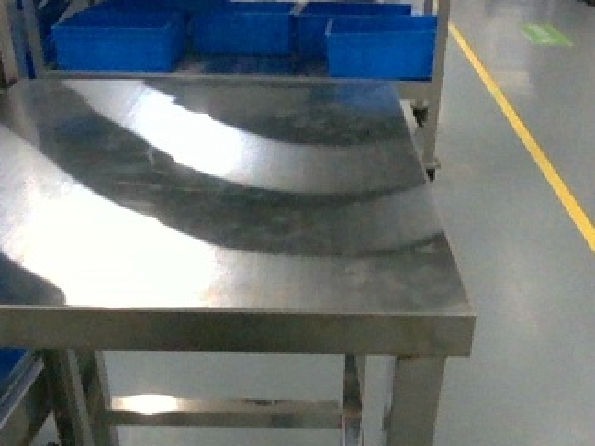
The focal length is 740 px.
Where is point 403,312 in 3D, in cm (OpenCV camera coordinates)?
(7.4, 6.5, 52.2)

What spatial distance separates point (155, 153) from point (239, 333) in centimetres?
35.8

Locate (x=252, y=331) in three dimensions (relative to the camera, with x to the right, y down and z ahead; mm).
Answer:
(-33, 79, 527)

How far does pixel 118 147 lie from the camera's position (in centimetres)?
83.8

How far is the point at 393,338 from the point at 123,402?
3.068 feet

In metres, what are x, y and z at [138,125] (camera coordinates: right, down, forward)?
(-0.196, -0.117, 0.916)

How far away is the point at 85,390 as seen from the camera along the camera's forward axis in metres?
1.286

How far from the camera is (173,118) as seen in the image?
94.3cm

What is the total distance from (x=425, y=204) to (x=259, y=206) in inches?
6.10

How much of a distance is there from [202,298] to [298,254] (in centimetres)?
10.0

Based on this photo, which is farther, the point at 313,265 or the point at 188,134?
the point at 188,134

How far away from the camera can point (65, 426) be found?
4.419ft

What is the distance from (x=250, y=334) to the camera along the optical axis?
528 millimetres

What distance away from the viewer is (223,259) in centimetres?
59.5

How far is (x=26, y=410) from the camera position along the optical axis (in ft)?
4.051

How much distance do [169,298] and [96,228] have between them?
0.476 feet

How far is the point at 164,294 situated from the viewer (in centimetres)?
54.4

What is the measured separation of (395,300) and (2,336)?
0.289 meters

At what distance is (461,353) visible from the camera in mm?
528
